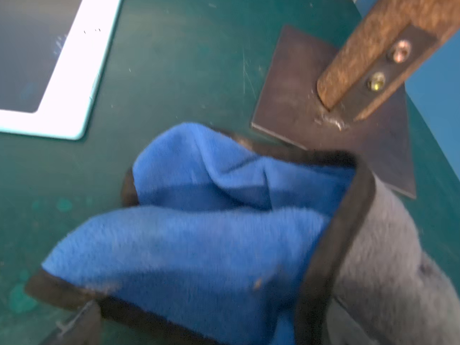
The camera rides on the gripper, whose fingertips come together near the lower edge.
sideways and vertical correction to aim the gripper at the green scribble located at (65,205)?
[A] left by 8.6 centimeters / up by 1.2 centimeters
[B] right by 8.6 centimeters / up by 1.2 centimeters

A

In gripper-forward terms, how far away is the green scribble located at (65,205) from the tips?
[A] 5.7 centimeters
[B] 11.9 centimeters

A

